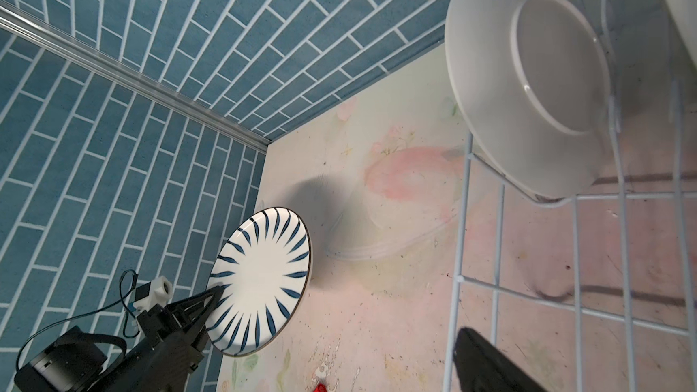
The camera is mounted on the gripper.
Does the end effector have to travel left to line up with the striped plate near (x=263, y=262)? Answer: Yes
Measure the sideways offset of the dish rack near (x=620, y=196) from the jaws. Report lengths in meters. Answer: Maybe 0.244 meters right.
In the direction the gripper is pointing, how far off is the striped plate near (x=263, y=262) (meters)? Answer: Looks like 0.272 meters.
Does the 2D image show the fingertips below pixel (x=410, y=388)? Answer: No.
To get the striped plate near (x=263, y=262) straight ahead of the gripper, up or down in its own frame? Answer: It's down in the gripper's frame.
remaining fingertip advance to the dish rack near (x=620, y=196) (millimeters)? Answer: Around 128 millimeters forward.
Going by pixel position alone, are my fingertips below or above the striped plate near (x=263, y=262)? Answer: The fingertips appear below the striped plate near (x=263, y=262) in the image.
